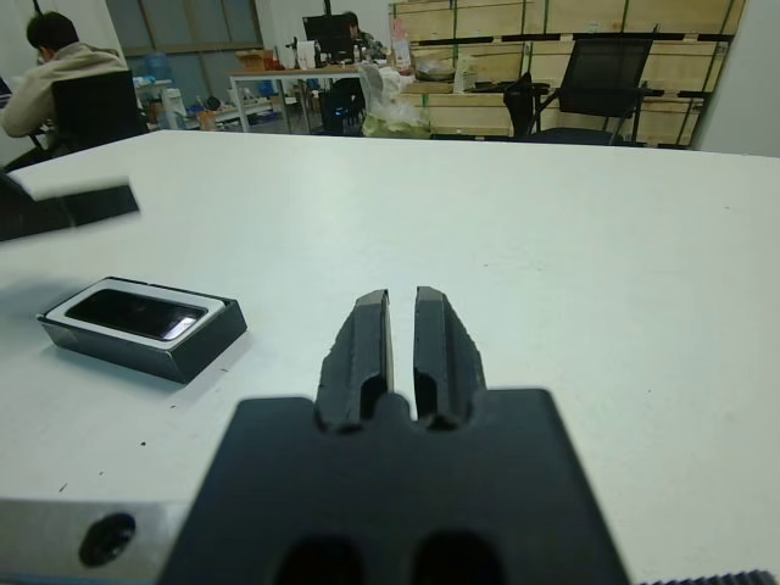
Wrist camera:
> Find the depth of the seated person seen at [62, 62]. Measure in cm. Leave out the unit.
160.4
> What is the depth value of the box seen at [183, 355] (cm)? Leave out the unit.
18.1
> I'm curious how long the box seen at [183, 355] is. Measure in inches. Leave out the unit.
4.4
